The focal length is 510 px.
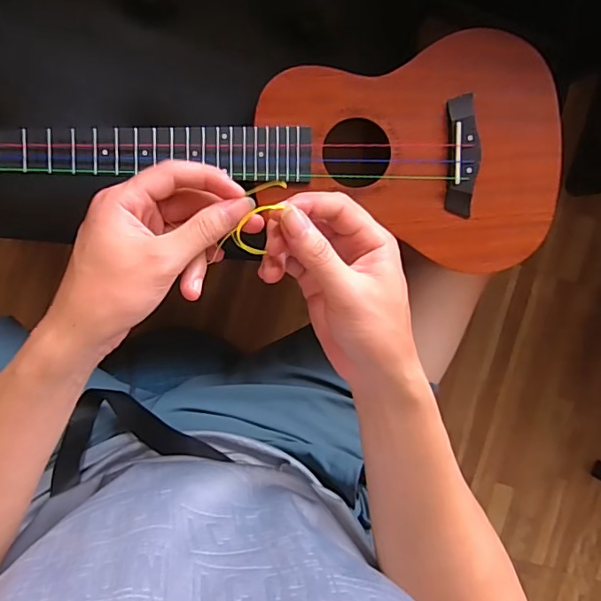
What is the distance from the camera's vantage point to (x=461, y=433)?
46.95 inches

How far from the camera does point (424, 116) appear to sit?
1.472ft

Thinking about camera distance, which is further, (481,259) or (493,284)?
(493,284)

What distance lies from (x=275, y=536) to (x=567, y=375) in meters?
1.166

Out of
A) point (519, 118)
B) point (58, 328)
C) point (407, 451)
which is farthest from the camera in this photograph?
point (519, 118)

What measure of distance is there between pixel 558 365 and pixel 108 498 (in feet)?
3.907

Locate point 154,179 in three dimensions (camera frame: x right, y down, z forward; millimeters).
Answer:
(-86, -72, 288)

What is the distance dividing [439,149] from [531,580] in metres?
1.237

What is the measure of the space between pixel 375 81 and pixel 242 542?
0.367 m

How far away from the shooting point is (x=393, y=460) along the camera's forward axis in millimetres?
366

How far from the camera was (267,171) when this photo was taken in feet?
1.392

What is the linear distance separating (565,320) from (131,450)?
3.717ft

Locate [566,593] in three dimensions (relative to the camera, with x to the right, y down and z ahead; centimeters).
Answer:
(62.9, 69.4, 136.3)

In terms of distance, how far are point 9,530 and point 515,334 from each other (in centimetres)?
113.9

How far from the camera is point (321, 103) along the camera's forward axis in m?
0.426

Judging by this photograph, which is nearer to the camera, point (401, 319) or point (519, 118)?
point (401, 319)

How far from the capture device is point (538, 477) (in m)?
1.285

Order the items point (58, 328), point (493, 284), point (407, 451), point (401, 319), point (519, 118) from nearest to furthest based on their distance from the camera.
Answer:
point (58, 328) → point (401, 319) → point (407, 451) → point (519, 118) → point (493, 284)

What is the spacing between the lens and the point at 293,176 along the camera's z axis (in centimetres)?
42.8

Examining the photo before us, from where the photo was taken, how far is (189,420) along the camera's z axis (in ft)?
1.709

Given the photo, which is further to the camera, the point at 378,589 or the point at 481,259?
the point at 481,259

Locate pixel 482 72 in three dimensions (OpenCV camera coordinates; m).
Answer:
(0.159, -0.202, 0.452)

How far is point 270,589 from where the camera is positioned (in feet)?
0.910
